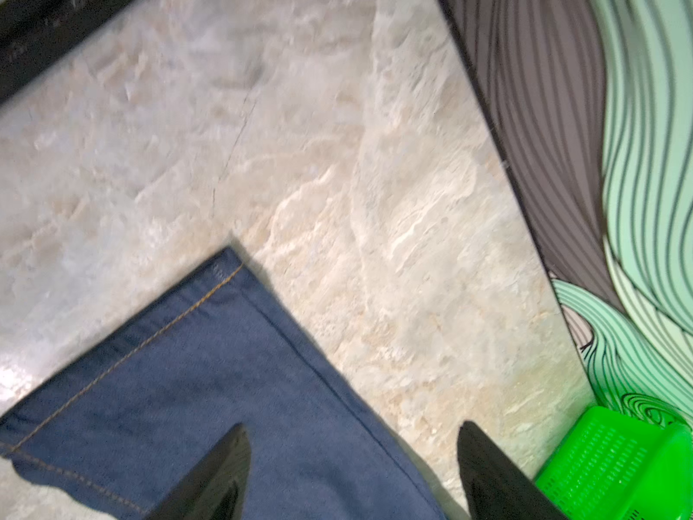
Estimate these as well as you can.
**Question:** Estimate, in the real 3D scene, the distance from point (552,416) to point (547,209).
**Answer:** 30.5 centimetres.

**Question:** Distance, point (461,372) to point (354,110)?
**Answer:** 26.7 centimetres.

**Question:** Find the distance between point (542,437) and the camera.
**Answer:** 42.0 centimetres.

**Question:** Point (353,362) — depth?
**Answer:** 25.1 centimetres.

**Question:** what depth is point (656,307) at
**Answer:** 29.4 centimetres.

